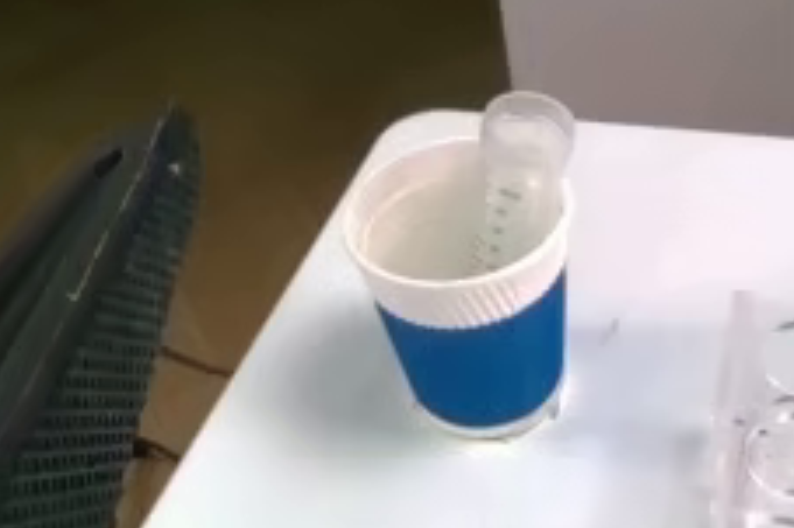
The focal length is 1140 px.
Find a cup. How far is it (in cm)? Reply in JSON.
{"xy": [477, 319], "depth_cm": 37.1}
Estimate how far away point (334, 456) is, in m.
0.424
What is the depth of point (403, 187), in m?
0.405
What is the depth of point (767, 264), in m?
0.476
